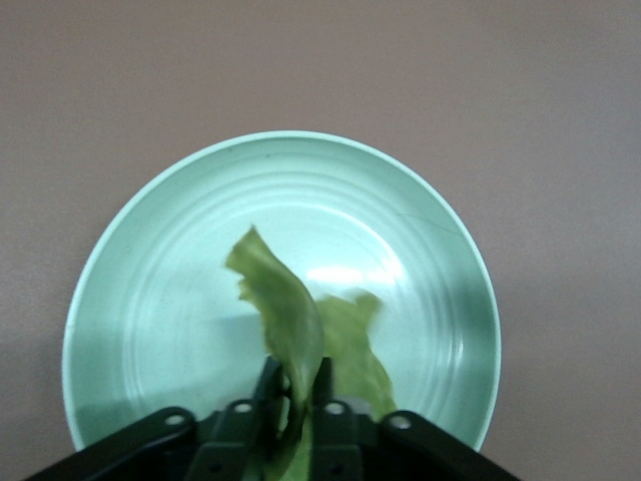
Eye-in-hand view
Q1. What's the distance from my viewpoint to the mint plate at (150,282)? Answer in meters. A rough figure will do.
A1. 0.18 meters.

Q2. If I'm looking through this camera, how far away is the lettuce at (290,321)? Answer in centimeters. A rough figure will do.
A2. 17 centimeters.

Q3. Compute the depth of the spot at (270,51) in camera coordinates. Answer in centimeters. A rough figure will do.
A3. 22 centimeters.

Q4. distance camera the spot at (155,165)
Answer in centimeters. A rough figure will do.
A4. 19 centimeters.

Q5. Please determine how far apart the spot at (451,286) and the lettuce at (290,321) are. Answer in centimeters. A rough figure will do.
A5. 9 centimeters.

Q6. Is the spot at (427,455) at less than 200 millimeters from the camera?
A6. Yes.

